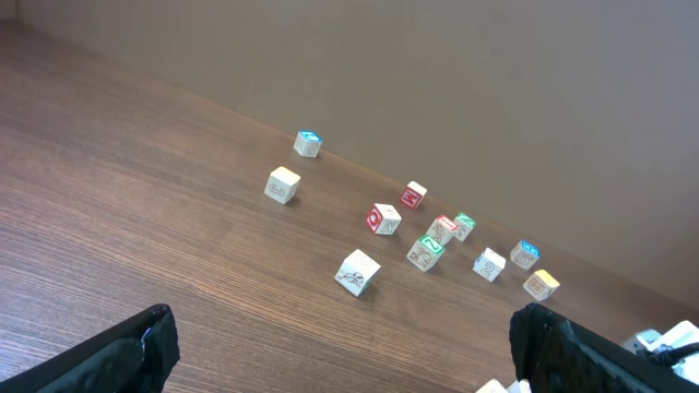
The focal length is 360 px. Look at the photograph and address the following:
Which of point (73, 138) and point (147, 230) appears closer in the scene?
point (147, 230)

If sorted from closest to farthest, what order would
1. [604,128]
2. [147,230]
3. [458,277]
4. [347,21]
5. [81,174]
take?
[147,230]
[81,174]
[458,277]
[347,21]
[604,128]

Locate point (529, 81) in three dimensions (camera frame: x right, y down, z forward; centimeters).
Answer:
(28.0, -18.2, 55.1)

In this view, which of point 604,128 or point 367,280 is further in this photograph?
point 604,128

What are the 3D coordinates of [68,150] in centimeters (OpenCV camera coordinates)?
(-28.7, -4.8, 35.8)

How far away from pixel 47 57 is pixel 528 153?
2.455ft

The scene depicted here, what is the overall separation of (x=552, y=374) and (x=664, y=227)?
78.7cm

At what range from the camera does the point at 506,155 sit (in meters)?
0.610

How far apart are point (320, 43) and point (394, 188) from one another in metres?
0.263

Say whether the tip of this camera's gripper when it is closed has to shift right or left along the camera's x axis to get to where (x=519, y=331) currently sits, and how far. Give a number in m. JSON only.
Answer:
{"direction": "right", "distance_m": 0.048}

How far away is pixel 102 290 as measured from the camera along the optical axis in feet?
0.828

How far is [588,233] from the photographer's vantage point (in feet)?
2.204

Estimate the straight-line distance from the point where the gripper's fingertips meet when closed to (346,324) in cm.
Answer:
24.2

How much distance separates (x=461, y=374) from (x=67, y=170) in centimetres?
41.9

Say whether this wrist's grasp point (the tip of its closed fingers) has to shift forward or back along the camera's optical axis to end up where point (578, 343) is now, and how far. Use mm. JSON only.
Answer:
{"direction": "back", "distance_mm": 22}

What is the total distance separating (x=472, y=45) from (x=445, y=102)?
91mm

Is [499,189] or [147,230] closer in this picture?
[147,230]

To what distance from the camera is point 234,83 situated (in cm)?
58.5

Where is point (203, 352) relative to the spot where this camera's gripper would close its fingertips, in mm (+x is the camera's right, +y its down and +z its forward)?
(-102, 75, 153)

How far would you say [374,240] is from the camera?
455 mm

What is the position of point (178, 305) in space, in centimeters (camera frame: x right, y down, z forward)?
(-13.1, 8.2, 26.9)

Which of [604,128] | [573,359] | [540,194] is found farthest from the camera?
[540,194]

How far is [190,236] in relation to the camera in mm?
331

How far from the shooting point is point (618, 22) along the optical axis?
0.507 meters

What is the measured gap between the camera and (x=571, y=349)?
75 millimetres

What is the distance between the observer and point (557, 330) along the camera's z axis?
80 mm

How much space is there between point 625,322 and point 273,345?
0.583m
